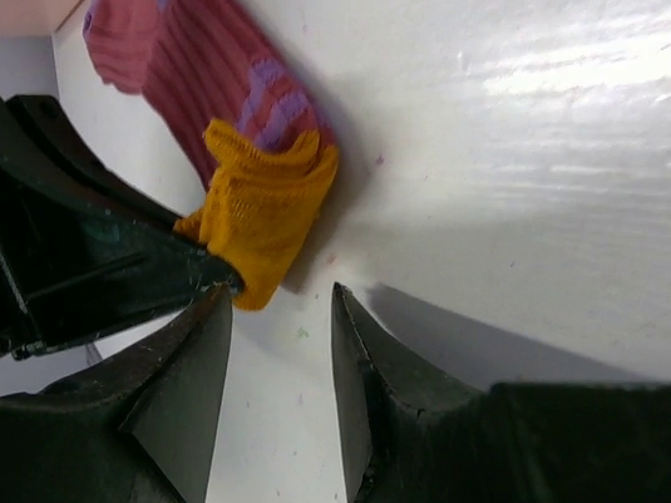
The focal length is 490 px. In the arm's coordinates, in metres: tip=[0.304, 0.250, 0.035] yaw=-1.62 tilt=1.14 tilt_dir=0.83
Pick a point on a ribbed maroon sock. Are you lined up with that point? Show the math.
Ribbed maroon sock: pixel (168, 37)
Spot straight below the gripper: (342, 286)
Error right in the picture ≈ -0.106 m
Error up in the picture ≈ 0.087 m
Picture right, in the arm's axes = (cos(yaw), sin(yaw)) = (cos(-1.62), sin(-1.62)) = (-0.049, -0.999)
Picture up, in the arm's axes = (-sin(yaw), cos(yaw)) = (0.999, -0.049)
Move = error right · picture right + error up · picture up = -0.106 · (-0.049, -0.999) + 0.087 · (0.999, -0.049) = (0.092, 0.102) m
Target = tip + move = (0.304, 0.250) + (0.092, 0.102) = (0.396, 0.352) m
Length of the move = √(0.092² + 0.102²) = 0.137 m
Lined up (within 0.02 m)? 0.137 ≥ 0.02, so no
